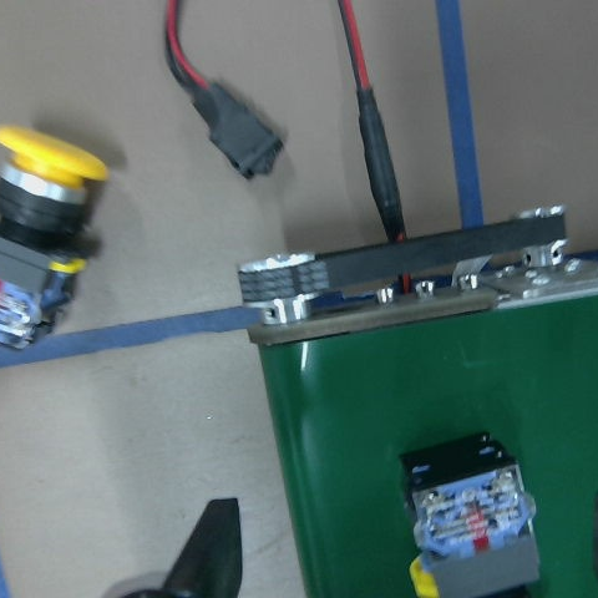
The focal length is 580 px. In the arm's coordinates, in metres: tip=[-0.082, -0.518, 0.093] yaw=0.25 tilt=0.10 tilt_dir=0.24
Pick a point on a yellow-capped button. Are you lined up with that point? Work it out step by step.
Yellow-capped button: at (46, 156)
Spot straight below the gripper: (397, 469)
Error right in the image ~ -0.119 m
Error up in the image ~ 0.107 m
Image right, in the arm's axes = (cos(yaw), sin(yaw)) = (cos(0.25), sin(0.25)) = (0.969, 0.247)
Image up, in the arm's axes = (-sin(yaw), cos(yaw)) = (-0.247, 0.969)
Move = error right * image right + error up * image up = -0.119 * (0.969, 0.247) + 0.107 * (-0.247, 0.969) = (-0.142, 0.074) m
Goal = tip + move = (-0.082, -0.518) + (-0.142, 0.074) = (-0.224, -0.444) m
Distance to move = sqrt((-0.142)**2 + 0.074**2) = 0.160 m
Lined up (within 0.02 m)? 0.160 >= 0.02, so no
